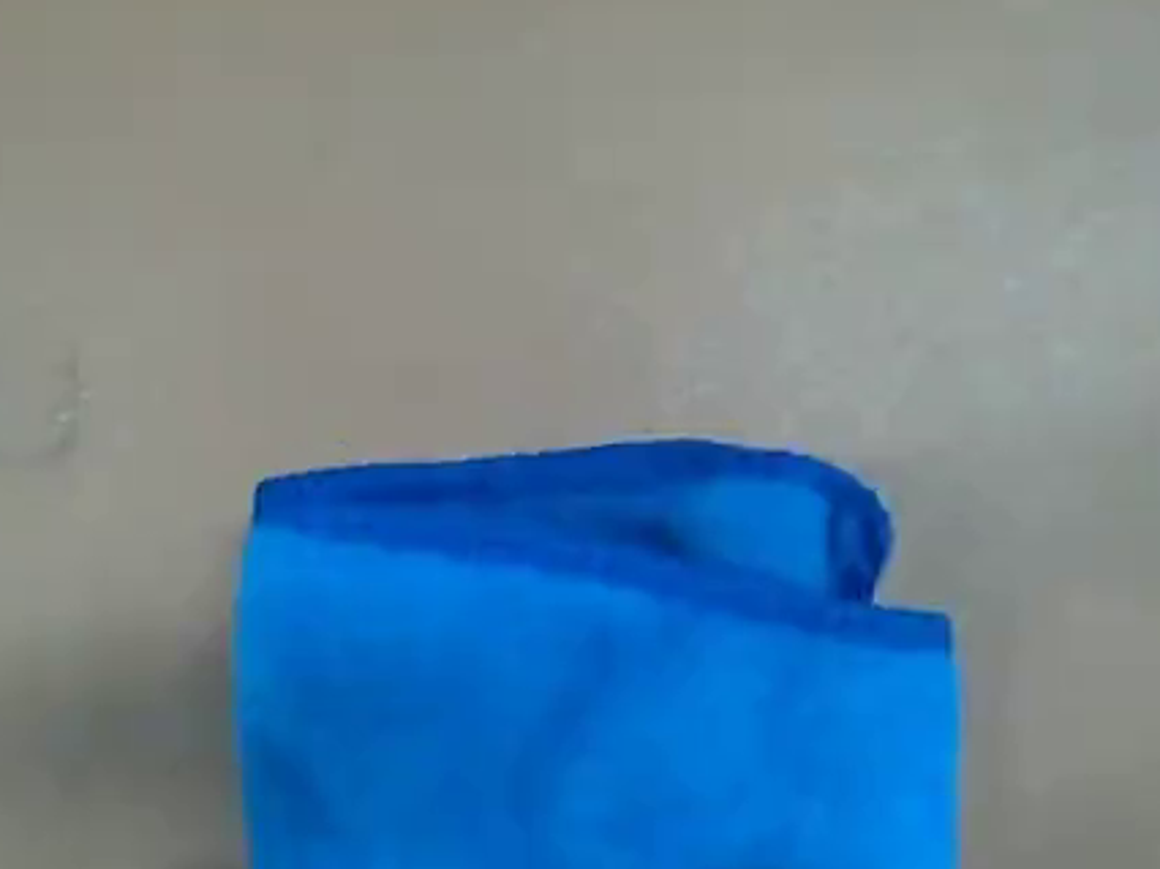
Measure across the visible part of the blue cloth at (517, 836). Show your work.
Physical span ≈ 9.8 cm
Opposite edges: (246, 831), (954, 846)
Span in pixels = sqrt((954 - 246)^2 + (846 - 831)^2) = 708 px
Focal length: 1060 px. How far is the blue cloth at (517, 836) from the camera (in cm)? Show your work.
Distance from the camera = focal length * physical span / span in pixels = 1060 * 9.8 / 708 = 14.7 cm
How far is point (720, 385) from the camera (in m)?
0.177
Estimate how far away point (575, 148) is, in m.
0.175
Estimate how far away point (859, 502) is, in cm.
15.0
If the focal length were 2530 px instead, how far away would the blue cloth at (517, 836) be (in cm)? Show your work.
Distance from the camera = focal length * physical span / span in pixels = 2530 * 9.8 / 708 = 35.0 cm
